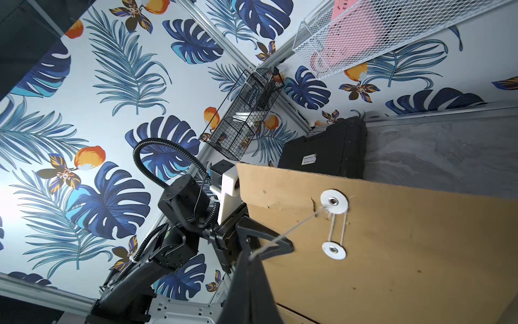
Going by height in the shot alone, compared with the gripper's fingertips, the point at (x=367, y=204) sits higher.
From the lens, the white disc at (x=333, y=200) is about 17 cm away.
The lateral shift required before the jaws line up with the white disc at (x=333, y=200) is 8 cm right.
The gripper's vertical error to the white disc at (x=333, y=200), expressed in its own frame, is 2 cm down.
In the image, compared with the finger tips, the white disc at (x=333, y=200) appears higher.
